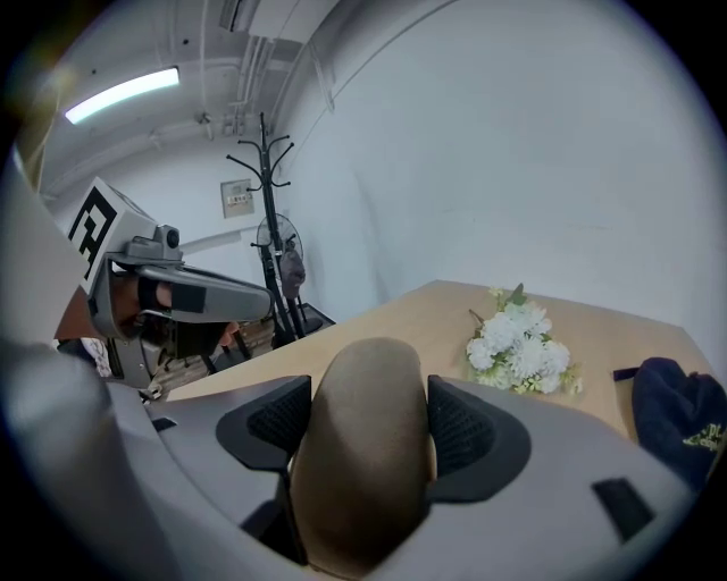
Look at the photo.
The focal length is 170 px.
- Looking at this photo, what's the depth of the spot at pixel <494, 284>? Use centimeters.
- Roughly 59.7 centimeters.
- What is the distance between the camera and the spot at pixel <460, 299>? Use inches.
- Roughly 21.4 inches.
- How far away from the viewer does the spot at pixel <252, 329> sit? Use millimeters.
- Roughly 2258 millimeters.
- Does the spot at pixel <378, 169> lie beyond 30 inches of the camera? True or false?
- True.
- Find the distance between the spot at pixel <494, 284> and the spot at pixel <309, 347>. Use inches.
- Roughly 27.6 inches.
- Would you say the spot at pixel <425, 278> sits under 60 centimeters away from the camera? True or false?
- False.
